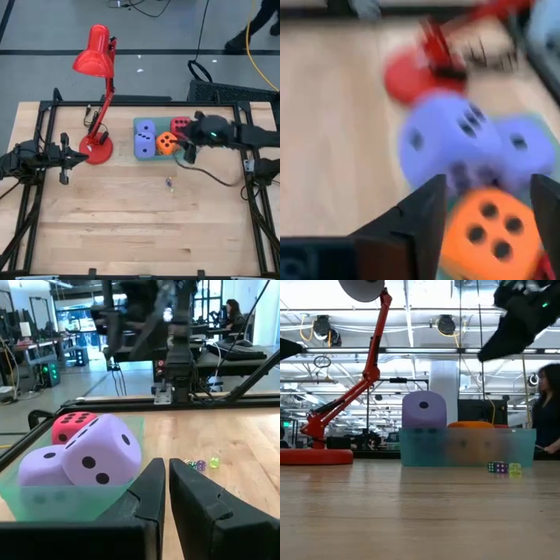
Query: does point (x=532, y=227) exceed 10 centimeters in distance from the camera
Write 1 for yes and 0 for no.
Result: 1
Query: Would you say point (x=441, y=24) is behind the orange die @ (x=489, y=226), depth-wise, from the camera's view? Write 1 for yes and 0 for no.
Result: 1
Query: depth of point (x=339, y=220)
Result: 30.1 centimeters
Query: Estimate depth: point (x=404, y=154).
Result: 23.9 centimeters
Query: Is point (x=370, y=89) or point (x=340, y=143) the nearer one?
Result: point (x=340, y=143)
Query: If I'm looking through this camera, how far away is point (x=383, y=70)?
Result: 43.2 centimeters
